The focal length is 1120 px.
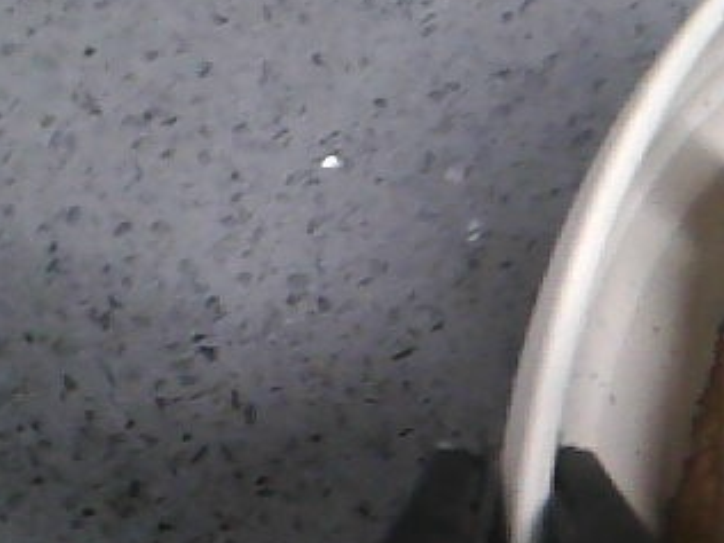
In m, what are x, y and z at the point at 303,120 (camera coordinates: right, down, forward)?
(-0.010, -0.027, 0.203)

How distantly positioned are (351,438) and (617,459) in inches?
2.29

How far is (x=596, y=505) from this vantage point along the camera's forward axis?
0.334ft

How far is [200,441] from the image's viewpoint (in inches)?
7.22

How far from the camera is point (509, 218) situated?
21.3cm

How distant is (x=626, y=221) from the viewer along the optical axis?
14.6cm

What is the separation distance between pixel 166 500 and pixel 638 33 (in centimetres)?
13.6

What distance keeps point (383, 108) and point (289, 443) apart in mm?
64

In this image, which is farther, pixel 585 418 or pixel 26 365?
pixel 26 365

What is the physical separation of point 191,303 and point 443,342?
0.146 feet

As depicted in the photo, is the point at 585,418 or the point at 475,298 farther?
the point at 475,298

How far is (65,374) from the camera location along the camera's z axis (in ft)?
0.588

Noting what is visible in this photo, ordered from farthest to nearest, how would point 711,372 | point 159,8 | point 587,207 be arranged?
point 159,8 → point 711,372 → point 587,207

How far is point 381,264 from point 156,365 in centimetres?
4.3

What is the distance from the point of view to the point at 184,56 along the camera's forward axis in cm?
19.9

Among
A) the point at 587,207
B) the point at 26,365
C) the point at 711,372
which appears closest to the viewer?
the point at 587,207

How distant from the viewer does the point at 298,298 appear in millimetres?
195

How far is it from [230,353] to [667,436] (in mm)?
75

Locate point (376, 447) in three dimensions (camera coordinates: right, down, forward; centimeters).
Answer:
(0.3, 3.0, 19.2)

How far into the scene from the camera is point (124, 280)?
0.186 meters

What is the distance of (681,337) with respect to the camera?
0.494 ft

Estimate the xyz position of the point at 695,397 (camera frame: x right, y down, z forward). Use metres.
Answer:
(0.045, 0.017, 0.150)

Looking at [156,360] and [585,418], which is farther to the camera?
[156,360]
